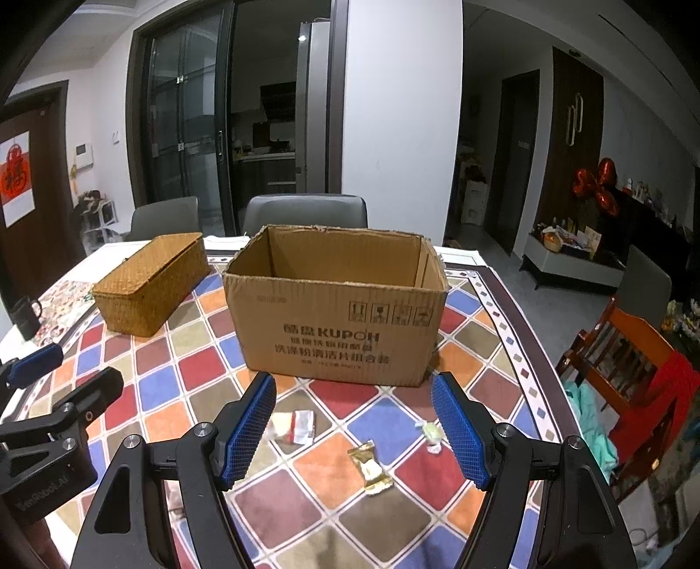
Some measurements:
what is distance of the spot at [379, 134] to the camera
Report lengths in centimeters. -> I'd say 116.9 centimeters.
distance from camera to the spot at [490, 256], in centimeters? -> Roughly 248.3 centimeters from the viewpoint.
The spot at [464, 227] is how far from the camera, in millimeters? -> 3168 millimeters.
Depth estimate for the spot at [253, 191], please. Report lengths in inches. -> It's 126.9 inches away.
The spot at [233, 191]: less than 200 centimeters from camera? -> yes
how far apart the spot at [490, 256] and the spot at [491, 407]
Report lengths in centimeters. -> Roughly 257.0 centimeters.
